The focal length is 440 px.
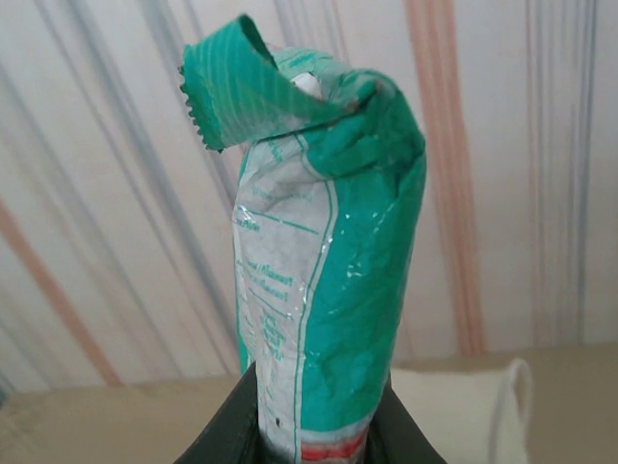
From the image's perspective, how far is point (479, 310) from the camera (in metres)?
0.593

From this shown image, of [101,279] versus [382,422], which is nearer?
[382,422]

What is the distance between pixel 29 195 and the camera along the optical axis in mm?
599

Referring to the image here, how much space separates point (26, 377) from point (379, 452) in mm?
959

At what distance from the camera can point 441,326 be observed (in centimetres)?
61.6

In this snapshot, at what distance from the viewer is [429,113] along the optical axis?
0.468m

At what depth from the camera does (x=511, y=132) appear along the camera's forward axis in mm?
466

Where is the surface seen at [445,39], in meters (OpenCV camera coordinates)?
(0.134, -0.188, 0.429)

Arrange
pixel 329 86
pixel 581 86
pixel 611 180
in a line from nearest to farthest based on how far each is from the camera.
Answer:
pixel 329 86, pixel 581 86, pixel 611 180

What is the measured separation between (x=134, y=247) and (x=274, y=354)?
60.5cm

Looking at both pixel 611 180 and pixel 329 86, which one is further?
pixel 611 180

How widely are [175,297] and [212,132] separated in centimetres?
62.8

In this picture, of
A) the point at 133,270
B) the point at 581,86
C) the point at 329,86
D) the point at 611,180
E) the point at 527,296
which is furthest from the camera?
the point at 133,270

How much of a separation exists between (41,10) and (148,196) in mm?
231

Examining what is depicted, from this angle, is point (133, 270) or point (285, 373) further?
point (133, 270)

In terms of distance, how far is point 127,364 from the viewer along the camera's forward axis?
75.6cm

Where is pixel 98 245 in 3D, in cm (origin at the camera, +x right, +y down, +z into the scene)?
(-30.4, 2.0, 62.9)

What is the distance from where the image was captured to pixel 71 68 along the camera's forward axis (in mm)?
496

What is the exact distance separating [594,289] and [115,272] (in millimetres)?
658

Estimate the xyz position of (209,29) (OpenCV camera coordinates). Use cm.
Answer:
(-10.2, -20.8, 45.2)

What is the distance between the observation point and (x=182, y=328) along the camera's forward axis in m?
0.692

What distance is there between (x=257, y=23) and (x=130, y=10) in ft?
0.443

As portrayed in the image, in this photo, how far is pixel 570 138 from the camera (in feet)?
1.513
